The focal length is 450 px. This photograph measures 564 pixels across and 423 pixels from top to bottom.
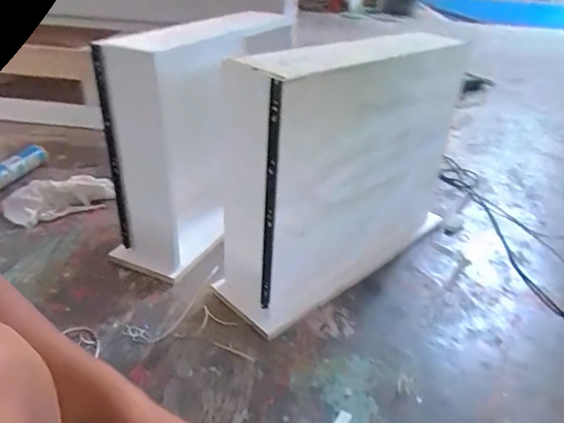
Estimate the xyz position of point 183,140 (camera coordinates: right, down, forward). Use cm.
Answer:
(-18.8, -13.5, 84.9)

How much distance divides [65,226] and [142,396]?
88.7 cm

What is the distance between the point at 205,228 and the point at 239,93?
30.3 centimetres

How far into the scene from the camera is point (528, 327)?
92.5 cm

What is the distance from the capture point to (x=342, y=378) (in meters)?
0.805

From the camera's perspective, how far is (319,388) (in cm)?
79.0

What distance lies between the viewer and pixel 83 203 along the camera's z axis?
1.263 m

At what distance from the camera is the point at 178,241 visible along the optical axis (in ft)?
3.134

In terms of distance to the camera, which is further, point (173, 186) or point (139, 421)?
point (173, 186)

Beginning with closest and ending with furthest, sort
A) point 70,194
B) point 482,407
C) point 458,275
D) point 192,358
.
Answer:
point 482,407, point 192,358, point 458,275, point 70,194

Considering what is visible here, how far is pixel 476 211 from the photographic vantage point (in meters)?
1.381

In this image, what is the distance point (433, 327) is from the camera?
35.98 inches

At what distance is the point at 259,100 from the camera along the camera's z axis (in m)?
0.707

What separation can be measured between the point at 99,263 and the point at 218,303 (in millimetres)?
331

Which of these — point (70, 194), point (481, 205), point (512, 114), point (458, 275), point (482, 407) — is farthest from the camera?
point (512, 114)

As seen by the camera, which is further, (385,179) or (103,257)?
(103,257)

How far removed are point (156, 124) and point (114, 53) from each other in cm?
14.8

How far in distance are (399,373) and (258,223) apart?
1.230ft

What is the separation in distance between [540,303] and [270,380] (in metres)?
0.637

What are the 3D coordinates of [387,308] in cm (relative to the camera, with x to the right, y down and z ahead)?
(22.6, 20.9, 95.6)

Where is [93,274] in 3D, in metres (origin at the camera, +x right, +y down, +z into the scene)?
(-0.438, 0.146, 1.036)

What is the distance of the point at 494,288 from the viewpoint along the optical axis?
1.022 meters

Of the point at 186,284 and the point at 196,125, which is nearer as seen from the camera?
the point at 196,125
